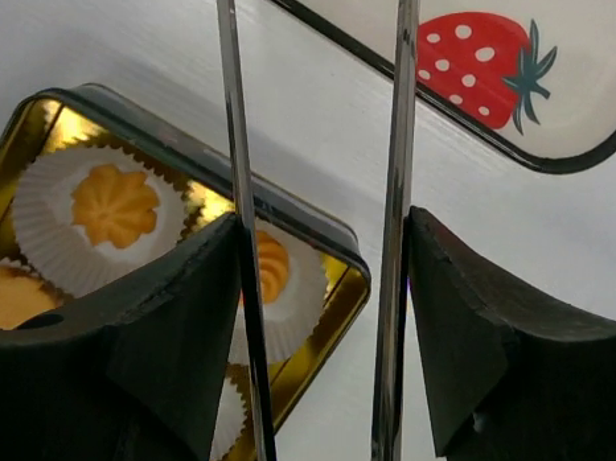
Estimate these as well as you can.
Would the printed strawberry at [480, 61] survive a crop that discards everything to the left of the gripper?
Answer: yes
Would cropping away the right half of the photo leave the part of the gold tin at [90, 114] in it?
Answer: yes
